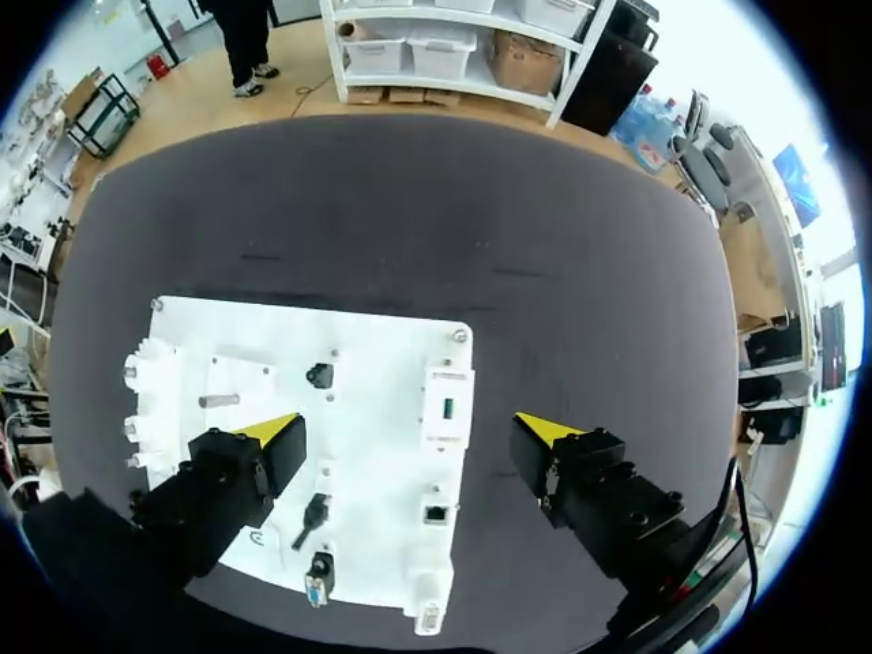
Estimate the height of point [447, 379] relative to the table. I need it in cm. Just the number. 2.9
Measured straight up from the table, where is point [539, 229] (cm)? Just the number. 0.0
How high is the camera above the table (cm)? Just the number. 20.7
